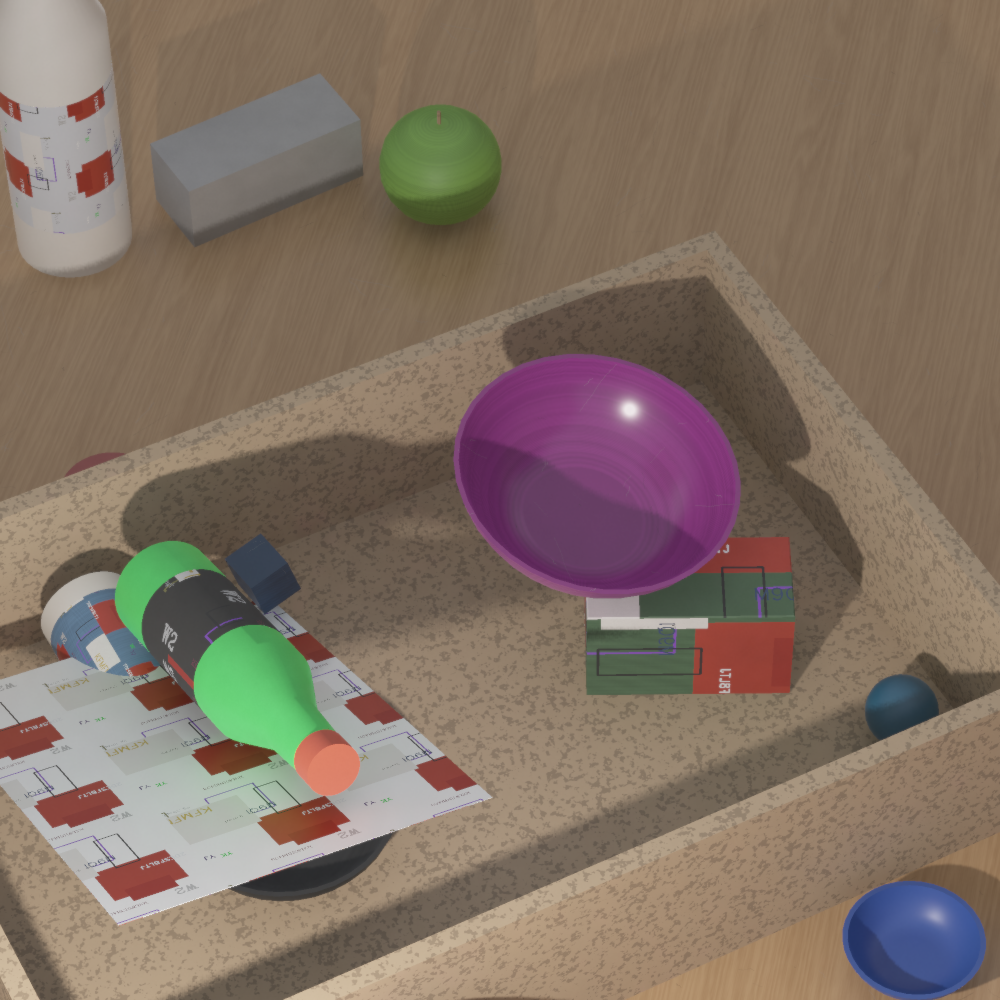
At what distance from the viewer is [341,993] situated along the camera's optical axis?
1917 mm

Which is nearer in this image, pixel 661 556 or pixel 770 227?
pixel 661 556

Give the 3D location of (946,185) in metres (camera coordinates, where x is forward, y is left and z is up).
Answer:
(2.483, -0.299, 0.210)

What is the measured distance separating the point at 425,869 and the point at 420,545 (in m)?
0.244

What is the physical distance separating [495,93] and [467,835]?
63.2 cm

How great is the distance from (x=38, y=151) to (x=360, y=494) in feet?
1.016

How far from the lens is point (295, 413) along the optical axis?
219.6 centimetres

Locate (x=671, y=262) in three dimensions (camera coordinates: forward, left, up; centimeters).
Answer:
(226.8, -10.5, 14.5)

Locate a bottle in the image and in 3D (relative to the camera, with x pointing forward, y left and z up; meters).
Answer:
(231, 661), at (1.982, 0.143, -0.086)

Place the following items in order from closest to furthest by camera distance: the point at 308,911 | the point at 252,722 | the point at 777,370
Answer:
the point at 252,722, the point at 308,911, the point at 777,370

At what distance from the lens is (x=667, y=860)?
197.6 centimetres

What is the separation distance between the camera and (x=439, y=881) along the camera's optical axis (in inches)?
82.92

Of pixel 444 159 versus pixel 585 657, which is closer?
pixel 585 657

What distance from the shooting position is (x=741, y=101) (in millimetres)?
2540

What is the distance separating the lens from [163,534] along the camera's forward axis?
2214mm

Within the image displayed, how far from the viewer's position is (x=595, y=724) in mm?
2180

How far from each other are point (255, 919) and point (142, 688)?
0.145 meters

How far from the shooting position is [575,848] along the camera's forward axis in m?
2.120
